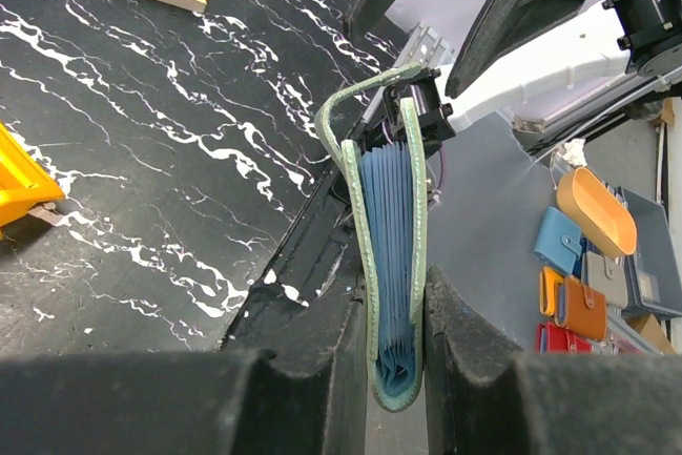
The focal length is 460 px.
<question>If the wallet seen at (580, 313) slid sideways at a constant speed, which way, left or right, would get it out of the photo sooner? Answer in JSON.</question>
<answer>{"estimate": "right"}</answer>
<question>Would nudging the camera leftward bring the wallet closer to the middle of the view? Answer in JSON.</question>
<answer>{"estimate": "no"}</answer>
